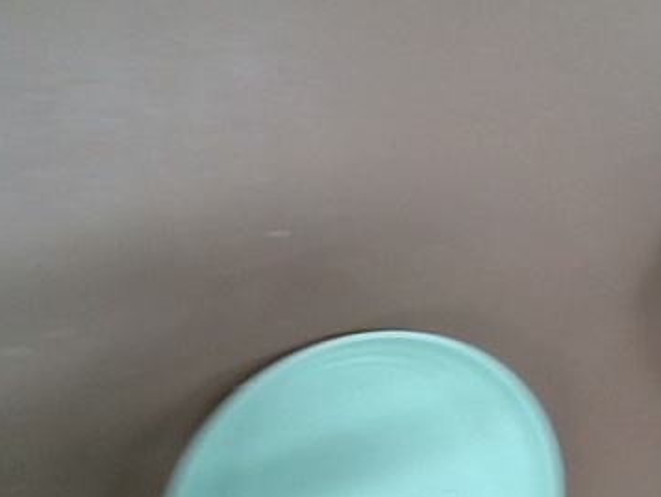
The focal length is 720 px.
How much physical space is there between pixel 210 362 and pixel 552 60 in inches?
8.58

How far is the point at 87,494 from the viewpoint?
12.40 inches

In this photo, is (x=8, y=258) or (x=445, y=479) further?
(x=445, y=479)

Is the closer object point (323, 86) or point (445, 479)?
point (323, 86)

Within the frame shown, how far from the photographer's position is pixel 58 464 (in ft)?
1.021

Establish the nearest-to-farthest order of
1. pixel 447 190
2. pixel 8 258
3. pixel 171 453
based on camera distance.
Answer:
pixel 8 258 → pixel 171 453 → pixel 447 190

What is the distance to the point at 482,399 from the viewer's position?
34.6cm

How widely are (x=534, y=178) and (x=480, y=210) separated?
0.109ft

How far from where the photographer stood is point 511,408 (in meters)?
0.349

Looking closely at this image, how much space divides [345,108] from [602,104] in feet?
0.445

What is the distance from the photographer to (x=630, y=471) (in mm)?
389

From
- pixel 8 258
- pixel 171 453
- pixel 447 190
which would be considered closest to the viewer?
pixel 8 258

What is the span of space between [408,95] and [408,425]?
0.155 meters

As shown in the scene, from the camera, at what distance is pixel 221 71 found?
12.40 inches

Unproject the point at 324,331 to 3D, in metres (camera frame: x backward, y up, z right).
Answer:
(-0.336, -0.039, -0.002)

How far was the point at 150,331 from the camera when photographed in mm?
316

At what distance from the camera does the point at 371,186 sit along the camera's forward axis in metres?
0.335

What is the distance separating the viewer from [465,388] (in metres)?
0.344

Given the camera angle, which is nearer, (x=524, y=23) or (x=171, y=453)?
(x=171, y=453)

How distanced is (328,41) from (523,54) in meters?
0.096

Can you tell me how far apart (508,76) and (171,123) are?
15.7cm

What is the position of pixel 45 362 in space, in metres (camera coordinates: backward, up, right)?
(-0.307, -0.048, -0.117)

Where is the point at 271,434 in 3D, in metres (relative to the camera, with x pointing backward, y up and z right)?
(-0.323, -0.084, -0.027)
